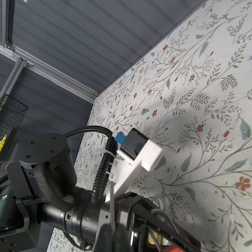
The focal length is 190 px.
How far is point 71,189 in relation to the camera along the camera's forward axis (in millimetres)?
229

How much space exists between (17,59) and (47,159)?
80.0 cm

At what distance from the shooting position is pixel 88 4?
22.27 inches

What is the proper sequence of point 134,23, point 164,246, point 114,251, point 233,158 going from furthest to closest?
point 134,23, point 233,158, point 164,246, point 114,251

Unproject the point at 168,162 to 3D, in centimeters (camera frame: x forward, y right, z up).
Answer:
(34.3, 7.6, -6.2)

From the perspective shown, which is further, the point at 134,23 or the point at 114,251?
the point at 134,23

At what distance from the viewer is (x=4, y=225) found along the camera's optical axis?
0.682ft

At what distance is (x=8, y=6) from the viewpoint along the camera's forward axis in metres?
0.63

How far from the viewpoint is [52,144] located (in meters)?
0.22

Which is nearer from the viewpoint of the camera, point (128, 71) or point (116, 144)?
point (116, 144)

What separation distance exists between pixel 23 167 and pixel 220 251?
239 mm

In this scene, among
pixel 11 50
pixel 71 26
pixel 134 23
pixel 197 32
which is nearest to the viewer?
pixel 197 32

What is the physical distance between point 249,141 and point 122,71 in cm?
62.3

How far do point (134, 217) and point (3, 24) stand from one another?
0.81 meters

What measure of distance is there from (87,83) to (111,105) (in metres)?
0.29

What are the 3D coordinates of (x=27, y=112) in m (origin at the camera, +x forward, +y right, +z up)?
(0.807, -0.438, 0.054)

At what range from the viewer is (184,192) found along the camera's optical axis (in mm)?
291

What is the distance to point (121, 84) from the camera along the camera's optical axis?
2.311 ft

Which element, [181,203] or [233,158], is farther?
[181,203]

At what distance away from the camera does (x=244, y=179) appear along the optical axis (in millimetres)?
230

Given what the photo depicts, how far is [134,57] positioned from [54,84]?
43.5 cm

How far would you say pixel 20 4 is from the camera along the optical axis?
0.62 meters

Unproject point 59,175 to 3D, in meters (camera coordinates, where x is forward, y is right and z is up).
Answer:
(0.207, -0.076, -0.052)
